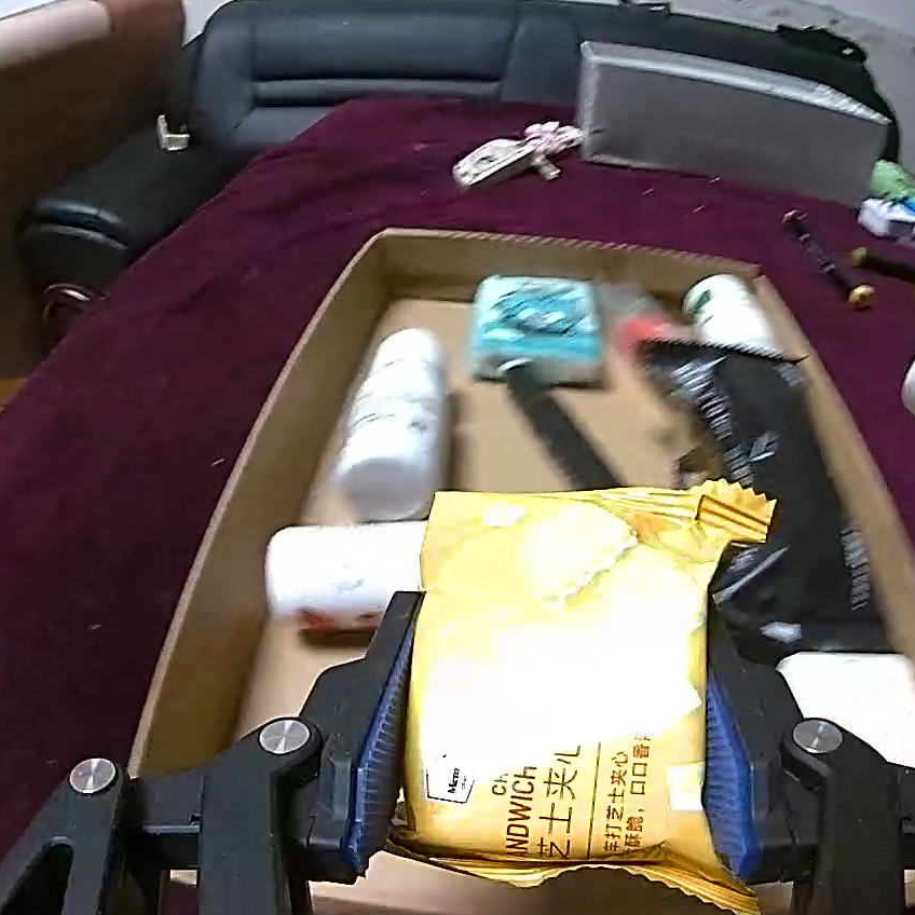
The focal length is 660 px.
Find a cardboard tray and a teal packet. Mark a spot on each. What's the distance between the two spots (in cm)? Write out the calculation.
Cardboard tray: pixel (267, 417), depth ≈ 19.9 cm
Teal packet: pixel (540, 330), depth ≈ 28.5 cm
Gap in the image plane ≈ 9.6 cm
Depth gap = 28.5 - 19.9 = 8.6 cm
Straight-line distance = √(gap in the image plane² + depth gap²) = √(9.6² + 8.6²) = 12.9 cm
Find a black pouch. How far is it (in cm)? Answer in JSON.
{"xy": [800, 492], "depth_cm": 19.3}
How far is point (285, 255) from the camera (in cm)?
35.9
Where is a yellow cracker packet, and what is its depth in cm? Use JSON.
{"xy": [562, 664], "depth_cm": 9.4}
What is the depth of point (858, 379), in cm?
33.3
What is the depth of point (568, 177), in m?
0.517
